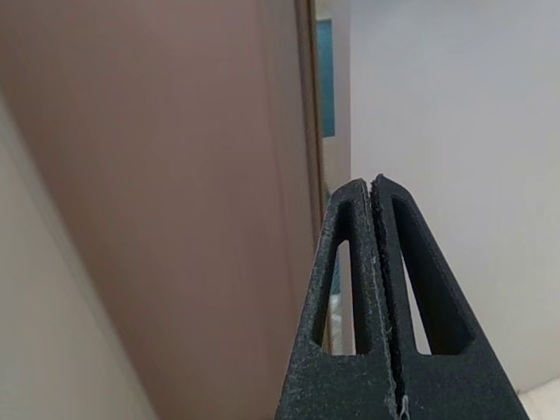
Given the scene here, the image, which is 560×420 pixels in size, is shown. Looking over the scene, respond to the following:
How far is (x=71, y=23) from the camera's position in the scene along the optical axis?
1.698 feet

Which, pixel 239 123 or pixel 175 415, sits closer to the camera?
pixel 239 123

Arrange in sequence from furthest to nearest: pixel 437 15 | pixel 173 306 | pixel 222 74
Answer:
1. pixel 173 306
2. pixel 222 74
3. pixel 437 15

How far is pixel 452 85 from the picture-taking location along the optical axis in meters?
0.496

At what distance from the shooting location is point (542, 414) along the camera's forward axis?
92.0 centimetres

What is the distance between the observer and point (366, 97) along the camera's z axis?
48.2cm

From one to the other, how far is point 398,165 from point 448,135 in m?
0.060

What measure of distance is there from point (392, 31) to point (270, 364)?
0.619 meters

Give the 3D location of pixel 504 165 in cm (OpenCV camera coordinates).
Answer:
(26.0, -5.2, 58.1)

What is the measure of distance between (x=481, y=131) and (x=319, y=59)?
0.642 feet

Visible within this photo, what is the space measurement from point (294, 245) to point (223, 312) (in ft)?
0.520

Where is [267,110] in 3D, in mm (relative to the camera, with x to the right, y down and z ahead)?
(-15, -115, 602)

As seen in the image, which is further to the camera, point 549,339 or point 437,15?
point 549,339

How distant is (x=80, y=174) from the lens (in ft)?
1.991

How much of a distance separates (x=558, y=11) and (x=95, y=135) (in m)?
0.494

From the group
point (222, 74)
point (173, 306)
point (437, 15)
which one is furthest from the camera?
point (173, 306)

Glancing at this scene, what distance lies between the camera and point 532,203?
0.636 meters

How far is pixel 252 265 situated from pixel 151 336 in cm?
18.8

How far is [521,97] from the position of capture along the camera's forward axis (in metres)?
0.528

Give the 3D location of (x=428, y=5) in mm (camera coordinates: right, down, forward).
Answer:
(129, -178, 442)

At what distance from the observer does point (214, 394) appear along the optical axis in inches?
35.42

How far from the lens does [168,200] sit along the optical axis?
650 millimetres
